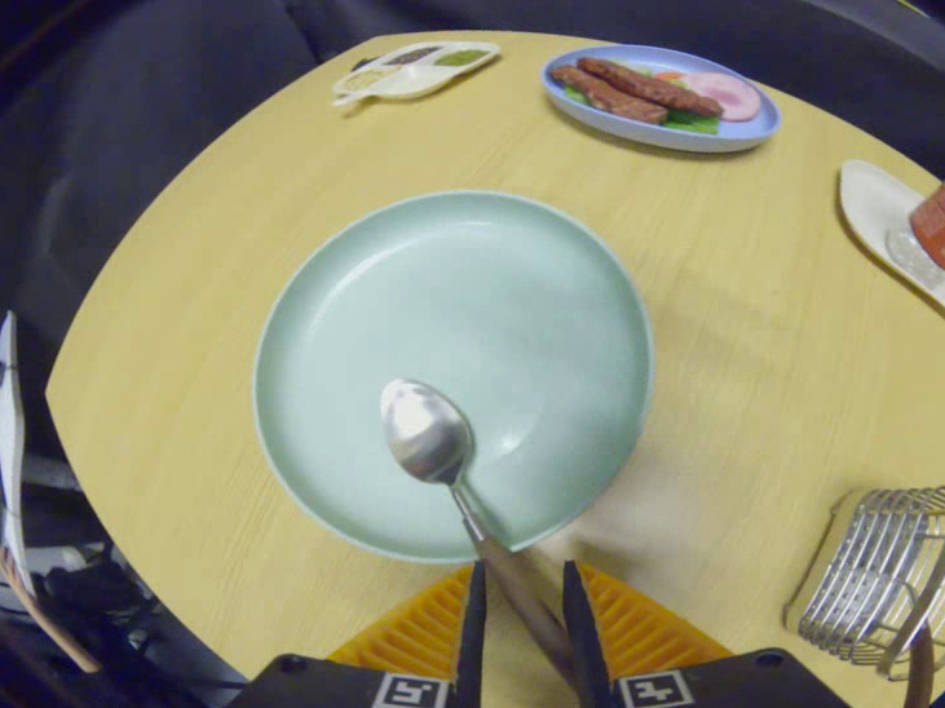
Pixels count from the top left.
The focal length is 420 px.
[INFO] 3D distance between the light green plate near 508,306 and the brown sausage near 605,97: 214 mm.
